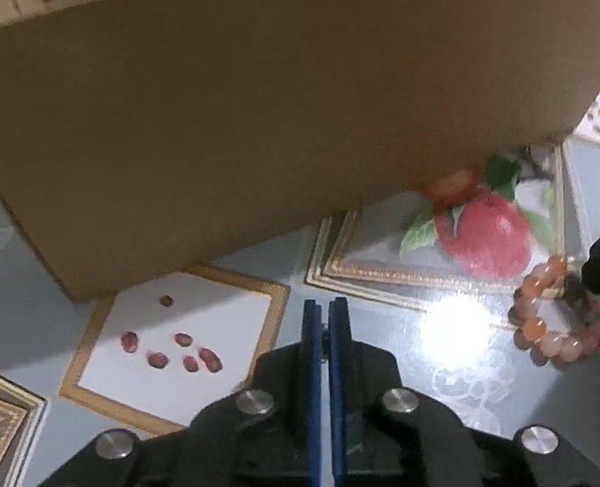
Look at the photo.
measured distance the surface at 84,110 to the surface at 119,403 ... 3.8 inches
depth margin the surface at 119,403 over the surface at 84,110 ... 1.8 inches
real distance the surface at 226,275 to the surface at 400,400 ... 3.9 inches
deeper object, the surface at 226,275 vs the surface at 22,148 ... the surface at 226,275
